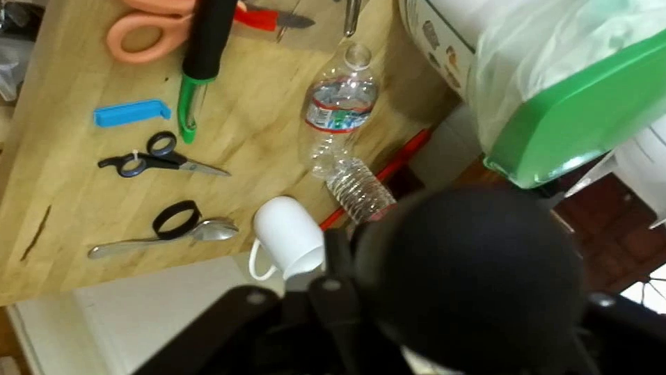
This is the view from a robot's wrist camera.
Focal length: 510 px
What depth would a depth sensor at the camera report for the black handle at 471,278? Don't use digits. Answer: eight centimetres
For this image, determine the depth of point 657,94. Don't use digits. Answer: forty-five centimetres
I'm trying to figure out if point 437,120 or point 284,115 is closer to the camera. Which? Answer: point 284,115
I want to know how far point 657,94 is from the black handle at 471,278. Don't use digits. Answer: forty-five centimetres
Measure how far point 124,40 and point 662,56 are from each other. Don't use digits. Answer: thirty-seven centimetres
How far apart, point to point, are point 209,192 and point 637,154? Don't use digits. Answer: fifty-seven centimetres
